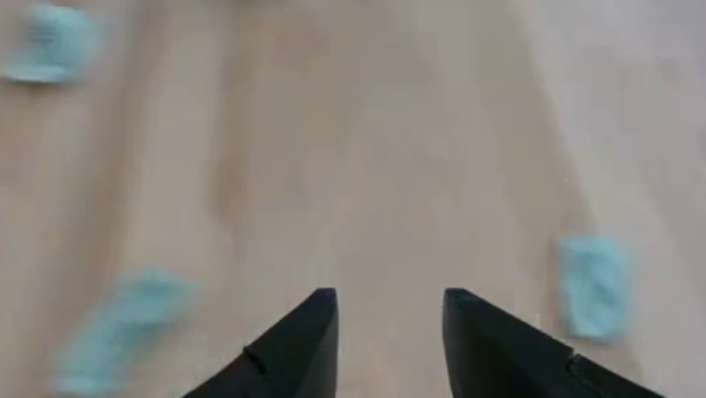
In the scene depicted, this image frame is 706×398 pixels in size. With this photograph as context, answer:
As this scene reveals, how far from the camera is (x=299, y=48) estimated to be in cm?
30.4

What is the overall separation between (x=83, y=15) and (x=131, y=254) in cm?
15.4

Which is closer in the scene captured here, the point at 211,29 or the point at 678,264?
the point at 678,264

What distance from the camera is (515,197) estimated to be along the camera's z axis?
0.900ft

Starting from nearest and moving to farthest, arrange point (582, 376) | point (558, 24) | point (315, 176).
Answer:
point (582, 376)
point (315, 176)
point (558, 24)

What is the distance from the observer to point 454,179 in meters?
0.271

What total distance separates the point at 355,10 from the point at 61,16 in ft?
0.560

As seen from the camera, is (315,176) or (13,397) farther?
(315,176)

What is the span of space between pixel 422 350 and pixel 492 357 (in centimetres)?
14.0

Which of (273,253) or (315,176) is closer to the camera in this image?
(273,253)

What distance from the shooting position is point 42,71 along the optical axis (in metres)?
0.253

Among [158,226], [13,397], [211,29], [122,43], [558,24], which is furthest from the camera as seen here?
[558,24]

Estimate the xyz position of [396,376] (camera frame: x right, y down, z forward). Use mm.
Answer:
(17, 71, 205)

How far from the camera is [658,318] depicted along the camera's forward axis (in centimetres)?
24.9

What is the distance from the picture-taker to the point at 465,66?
32.9 centimetres

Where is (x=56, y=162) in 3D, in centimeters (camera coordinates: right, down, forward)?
(-13.2, -1.6, 22.7)

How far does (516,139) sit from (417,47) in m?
0.086

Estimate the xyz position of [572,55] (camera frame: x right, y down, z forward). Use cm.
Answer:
(14.9, -9.8, 36.1)

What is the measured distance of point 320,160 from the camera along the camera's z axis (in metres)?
0.260

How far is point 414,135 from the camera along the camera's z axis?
0.284 meters

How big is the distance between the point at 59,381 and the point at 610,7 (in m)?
0.437

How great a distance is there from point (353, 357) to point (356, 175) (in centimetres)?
9.3

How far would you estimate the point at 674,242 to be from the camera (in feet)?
0.920
